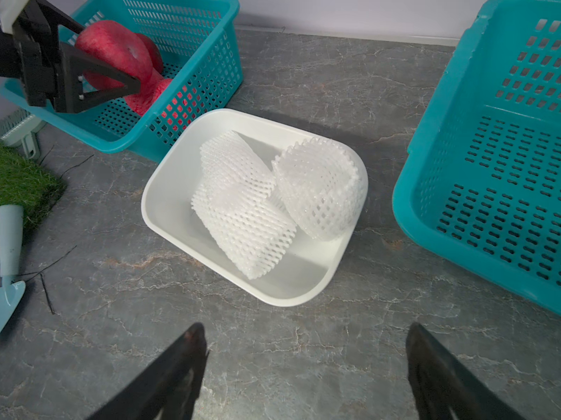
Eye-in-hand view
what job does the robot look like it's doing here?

it seems to be sorting things, with a black gripper handling a round red item at the teal basket while foam nets sit in a separate tub.

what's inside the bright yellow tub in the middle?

the tub is white, and it holds white foam nets

From where this photo was taken, how far away is the point at column 458, row 77?

0.186 meters

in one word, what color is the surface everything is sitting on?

gray

I want to know how far the white tub at column 161, row 218 is from the pinkish-red streaked apple at column 110, row 47.

0.208 meters

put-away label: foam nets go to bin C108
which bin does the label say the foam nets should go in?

bin C108

